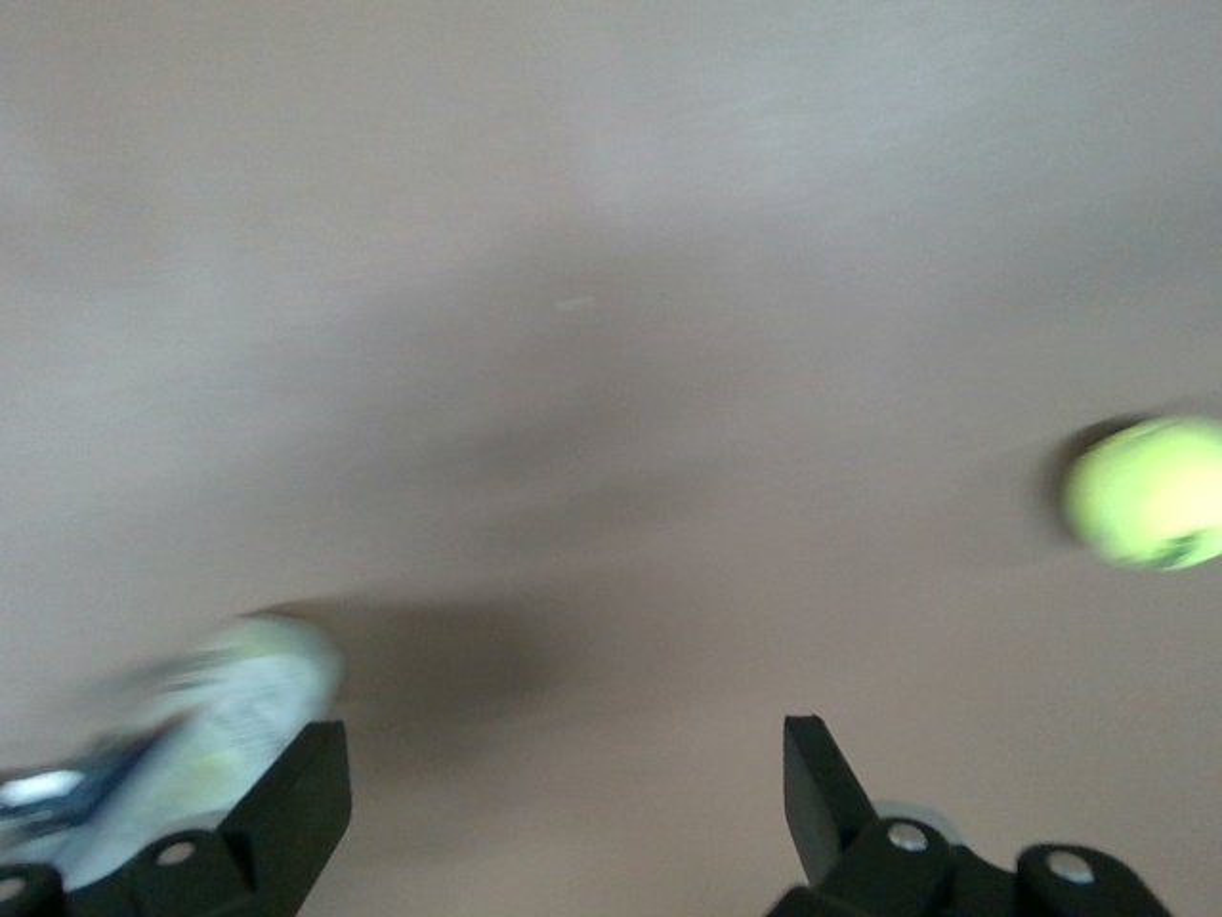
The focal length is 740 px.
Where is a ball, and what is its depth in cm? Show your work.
Pixel: (1142, 491)
Opposite edges: (1142, 423), (1142, 566)
Size in the image = 566 − 423 = 143 px
Physical size ≈ 6.6 cm
Depth = focal length × physical size ÷ size in the image = 740 × 6.6 ÷ 143 = 34.2 cm
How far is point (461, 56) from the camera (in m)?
0.33
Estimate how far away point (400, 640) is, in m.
0.44
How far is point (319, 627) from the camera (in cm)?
43.9
